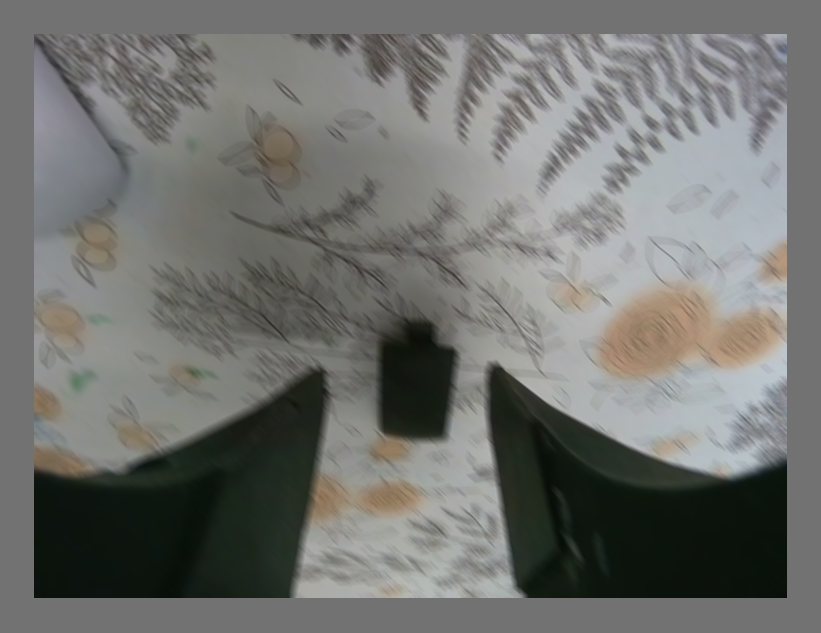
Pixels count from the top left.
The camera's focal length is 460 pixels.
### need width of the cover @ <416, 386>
approx. 1.0 inches

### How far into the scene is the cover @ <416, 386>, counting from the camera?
approx. 6.7 inches

